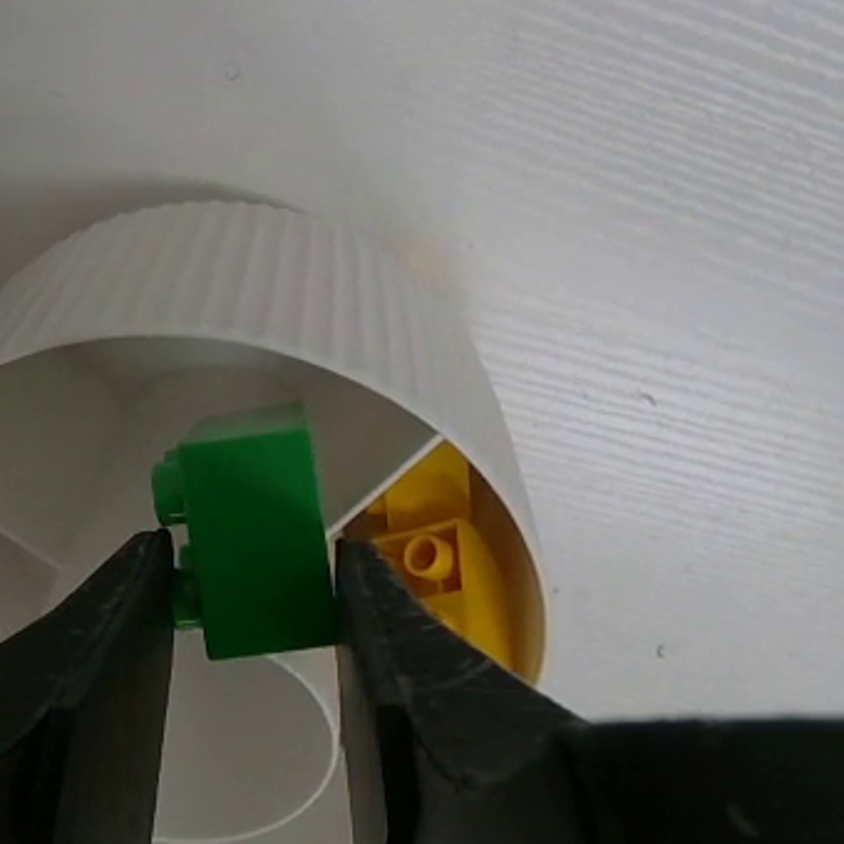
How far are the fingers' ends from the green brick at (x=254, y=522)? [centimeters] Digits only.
1.1
